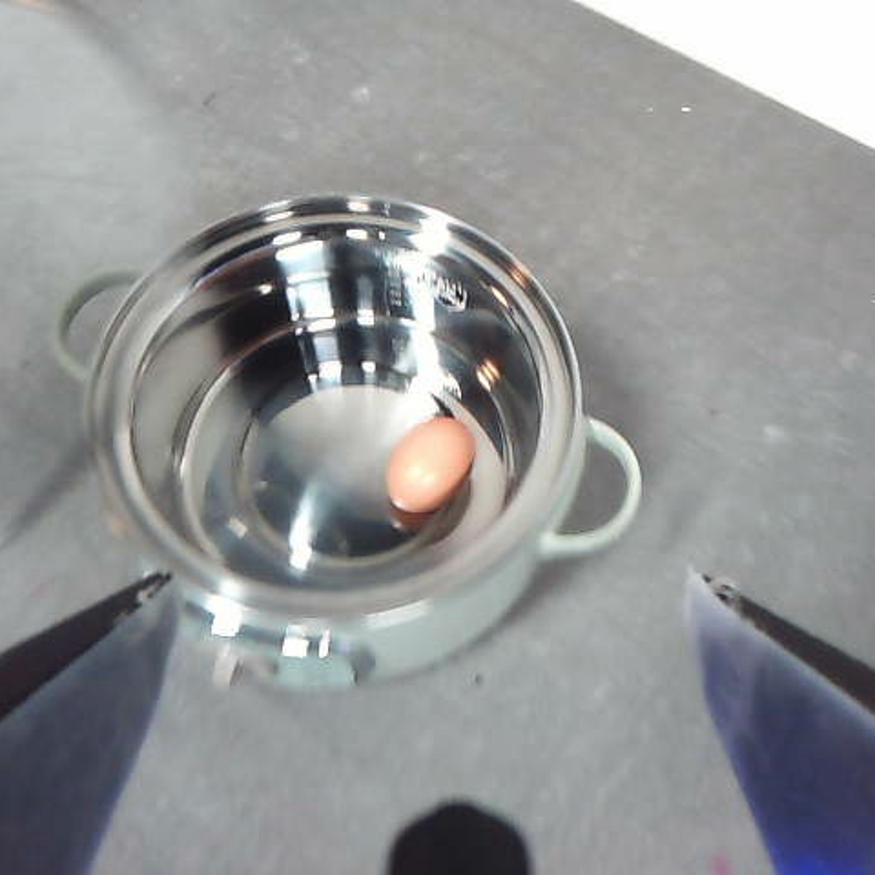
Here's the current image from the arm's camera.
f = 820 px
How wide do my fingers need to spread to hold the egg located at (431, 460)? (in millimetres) 61 millimetres
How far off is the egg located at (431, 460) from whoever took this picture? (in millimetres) 457 millimetres
